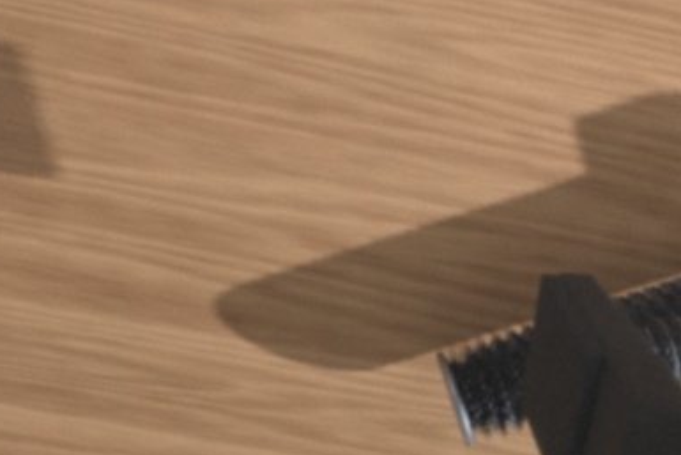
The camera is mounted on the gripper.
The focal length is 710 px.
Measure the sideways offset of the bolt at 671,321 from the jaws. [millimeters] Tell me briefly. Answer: For the bolt at 671,321: 79 mm right.
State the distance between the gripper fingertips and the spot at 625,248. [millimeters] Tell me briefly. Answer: The fingertips are 91 mm from the spot at 625,248.
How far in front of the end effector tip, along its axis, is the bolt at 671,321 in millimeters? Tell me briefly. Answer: That'd be 26 mm.
